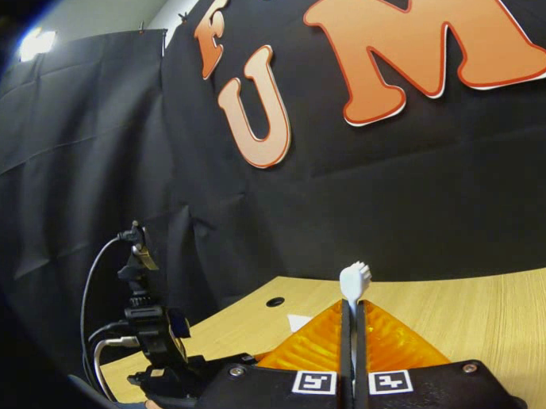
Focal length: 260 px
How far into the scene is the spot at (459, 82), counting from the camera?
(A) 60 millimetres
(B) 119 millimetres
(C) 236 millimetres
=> (C)
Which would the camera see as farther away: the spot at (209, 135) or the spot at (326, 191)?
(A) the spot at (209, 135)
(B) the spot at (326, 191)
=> (A)
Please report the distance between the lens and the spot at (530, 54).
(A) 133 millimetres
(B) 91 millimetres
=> (A)
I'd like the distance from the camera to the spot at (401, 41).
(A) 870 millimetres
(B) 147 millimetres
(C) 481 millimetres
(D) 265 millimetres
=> (D)
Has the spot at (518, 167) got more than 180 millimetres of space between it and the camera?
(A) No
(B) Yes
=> (B)
